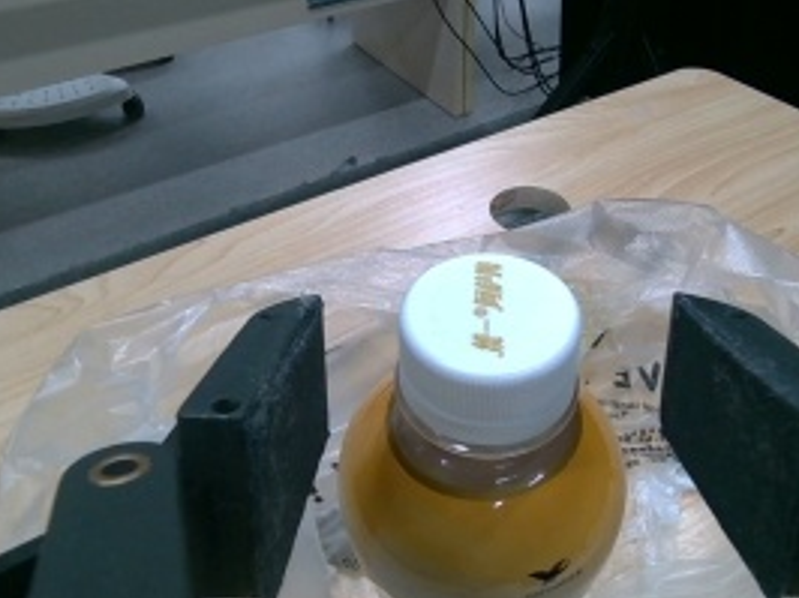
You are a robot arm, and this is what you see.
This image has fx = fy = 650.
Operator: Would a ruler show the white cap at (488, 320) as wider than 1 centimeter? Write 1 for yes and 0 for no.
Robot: 1
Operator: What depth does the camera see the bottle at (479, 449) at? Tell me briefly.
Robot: Close to 10.5 centimeters.
